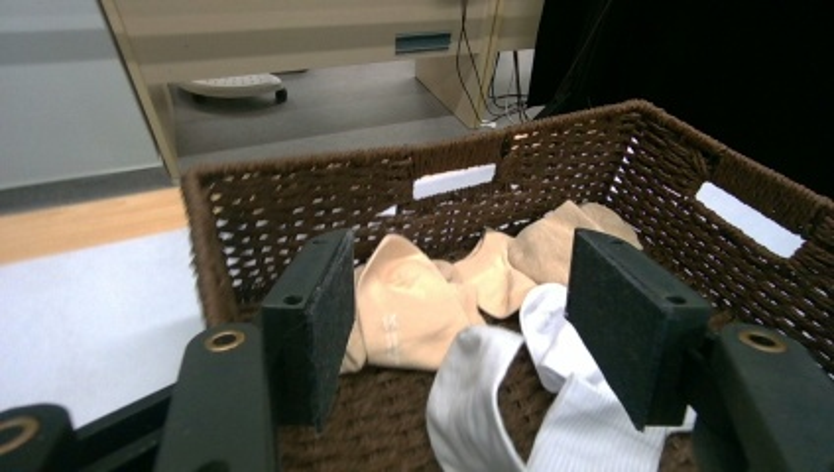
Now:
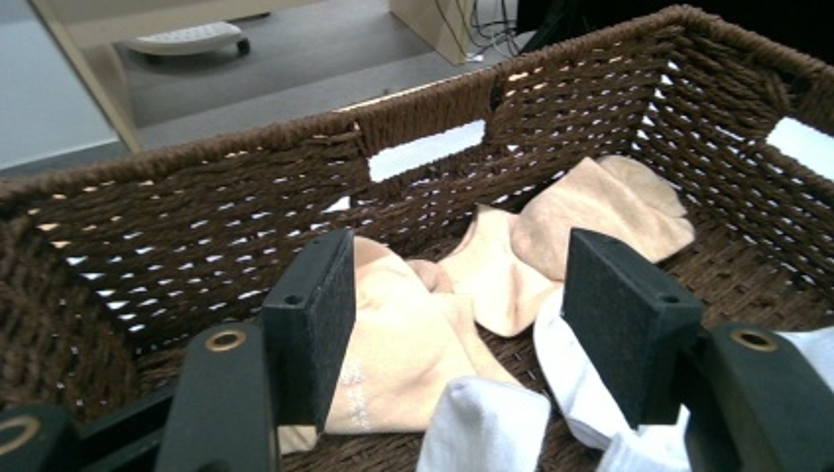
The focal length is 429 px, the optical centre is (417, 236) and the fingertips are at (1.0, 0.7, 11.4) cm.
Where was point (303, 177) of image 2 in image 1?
[370, 188]
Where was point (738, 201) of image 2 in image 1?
[679, 241]
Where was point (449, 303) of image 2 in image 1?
[460, 290]
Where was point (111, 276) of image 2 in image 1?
[236, 238]
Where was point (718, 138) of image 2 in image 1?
[665, 194]
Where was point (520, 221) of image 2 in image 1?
[516, 241]
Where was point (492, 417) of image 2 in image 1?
[487, 340]
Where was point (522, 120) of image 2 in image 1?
[522, 168]
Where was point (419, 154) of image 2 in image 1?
[448, 182]
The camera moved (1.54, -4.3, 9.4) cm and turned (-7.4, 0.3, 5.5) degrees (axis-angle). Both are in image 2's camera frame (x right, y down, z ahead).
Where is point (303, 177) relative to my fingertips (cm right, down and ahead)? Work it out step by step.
Same point in image 1: (370, 188)
Lens distortion: small
With the camera's turn undone = (370, 188) rotated by (7.4, -0.3, -5.5) degrees = (359, 136)
Shift in x = 359 - 303 = 56 px
Pixels from centre = 359 - 417 = -58 px
Depth = (focal length * move right - pixels from centre * move ahead) / shift = (429 * 1.54 - (-58) * 9.4) / 56 = (660.66 - (-545.2)) / 56 = 1205.86 / 56 = 21.5 cm
Right of the camera = (x - centre x) * depth / focal length = (303 - 417) * 21.5 / 429 = -5.7 cm
Down from the camera = (y - centre y) * depth / focal length = (177 - 236) * 21.5 / 429 = -3.0 cm
Offset = (right, down, depth) - fingertips = (-5.7, -3.0, 21.5) - (1.0, 0.7, 11.4) = (-6.7, -3.7, 10.1) cm
If I closed now, would that point be between the fingertips? no
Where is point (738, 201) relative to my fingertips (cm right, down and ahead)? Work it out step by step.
Same point in image 1: (679, 241)
Lens distortion: small
With the camera's turn undone = (679, 241) rotated by (7.4, -0.3, -5.5) degrees = (675, 160)
Shift in x = 675 - 738 = -63 px
Pixels from centre = 675 - 417 = 258 px
Depth = (focal length * move right - pixels from centre * move ahead) / shift = (429 * 1.54 - 258 * 9.4) / (-63) = (660.66 - 2425.2) / (-63) = -1764.54 / (-63) = 28.0 cm
Right of the camera: about 21.2 cm
Down from the camera: about -2.3 cm
Offset = (right, down, depth) - fingertips = (21.2, -2.3, 28.0) - (1.0, 0.7, 11.4) = (20.2, -3.0, 16.6) cm
If I closed now, would that point be between the fingertips? no
